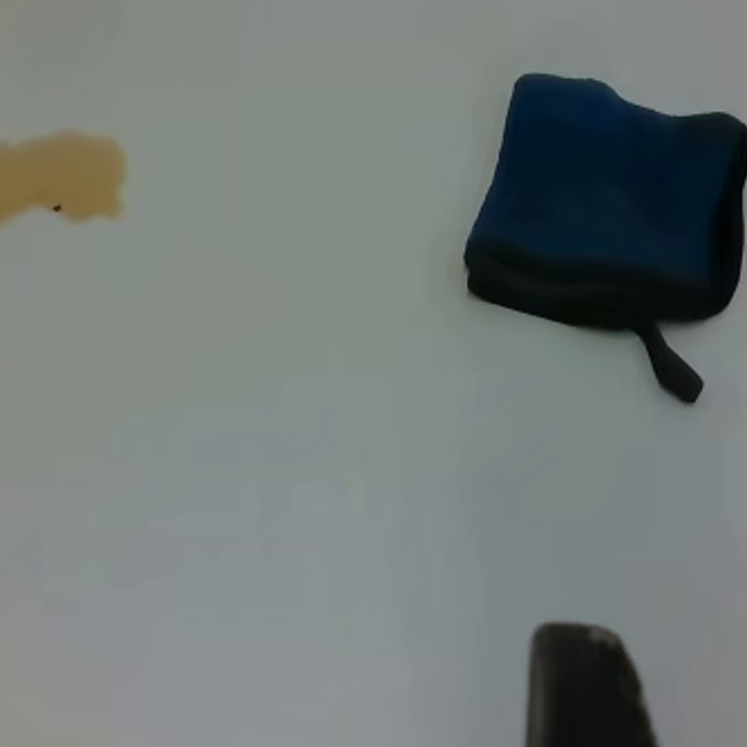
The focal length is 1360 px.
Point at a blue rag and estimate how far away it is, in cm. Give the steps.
Position in the image: (609, 222)
Edges: (490, 191), (738, 268)
Span in pixels = sqrt((738 - 490)^2 + (268 - 191)^2) = 260 px
True span: about 10.2 cm
Depth = focal length * true span / span in pixels = 1360 * 10.2 / 260 = 53.4 cm
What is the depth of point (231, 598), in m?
0.489
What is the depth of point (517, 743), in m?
0.455
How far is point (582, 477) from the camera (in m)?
0.505
